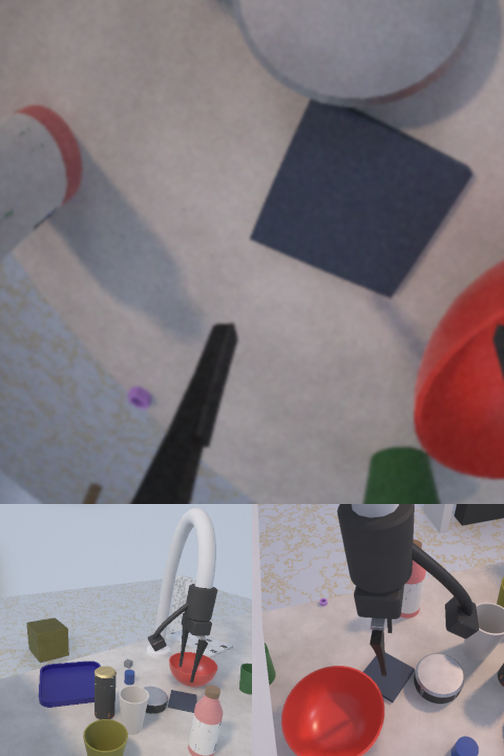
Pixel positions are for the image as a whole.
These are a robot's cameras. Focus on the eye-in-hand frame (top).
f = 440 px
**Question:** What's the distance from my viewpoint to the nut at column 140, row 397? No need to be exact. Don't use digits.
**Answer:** thirty-one centimetres

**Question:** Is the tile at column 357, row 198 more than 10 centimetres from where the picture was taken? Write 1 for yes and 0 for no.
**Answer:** 1

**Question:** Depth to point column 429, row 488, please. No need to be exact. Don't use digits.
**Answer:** twenty-six centimetres

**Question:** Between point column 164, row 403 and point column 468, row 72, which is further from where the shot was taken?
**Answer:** point column 164, row 403

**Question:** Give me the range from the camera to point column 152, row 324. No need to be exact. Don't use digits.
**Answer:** twenty-seven centimetres

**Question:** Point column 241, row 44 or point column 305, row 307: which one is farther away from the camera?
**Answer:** point column 305, row 307

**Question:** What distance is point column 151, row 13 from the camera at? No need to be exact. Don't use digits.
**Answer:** seventeen centimetres

